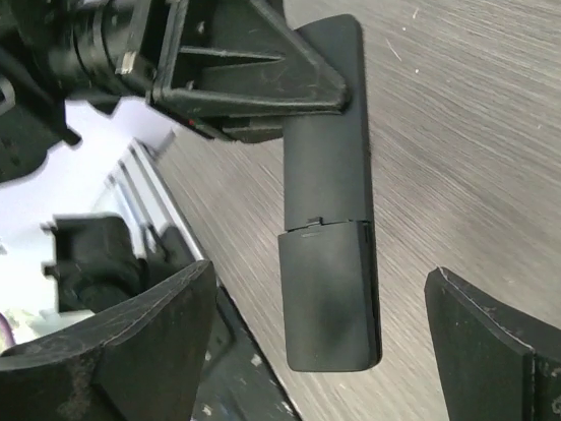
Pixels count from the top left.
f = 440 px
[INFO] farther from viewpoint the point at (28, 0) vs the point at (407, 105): point at (407, 105)
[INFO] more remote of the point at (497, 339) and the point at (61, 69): point at (61, 69)
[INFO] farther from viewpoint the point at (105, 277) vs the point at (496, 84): point at (105, 277)
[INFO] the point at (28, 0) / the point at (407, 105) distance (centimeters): 28.3
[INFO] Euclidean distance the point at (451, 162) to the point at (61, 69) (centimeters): 27.2
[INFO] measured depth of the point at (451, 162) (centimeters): 33.9
